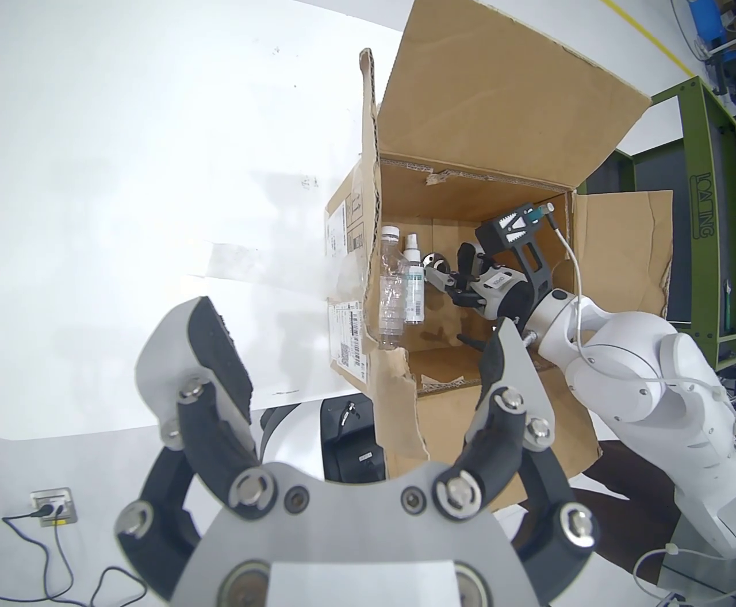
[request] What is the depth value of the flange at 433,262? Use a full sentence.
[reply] The estimated depth of the flange at 433,262 from the camera is 443 mm.
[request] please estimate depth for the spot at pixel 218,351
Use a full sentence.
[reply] Along the camera's viewing axis, the spot at pixel 218,351 is 95 mm out.
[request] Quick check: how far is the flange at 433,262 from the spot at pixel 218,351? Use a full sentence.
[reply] The segment joining the flange at 433,262 and the spot at pixel 218,351 has a length of 397 mm.
